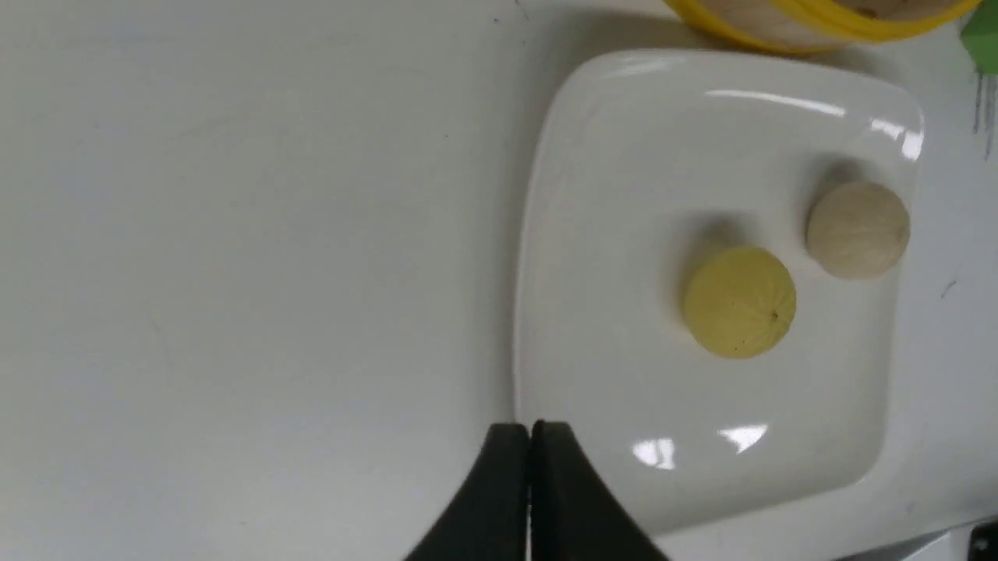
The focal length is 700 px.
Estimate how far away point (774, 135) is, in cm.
35.2
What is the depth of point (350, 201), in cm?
27.2
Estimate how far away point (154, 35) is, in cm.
23.3
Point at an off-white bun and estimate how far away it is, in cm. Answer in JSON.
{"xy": [861, 223], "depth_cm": 34.5}
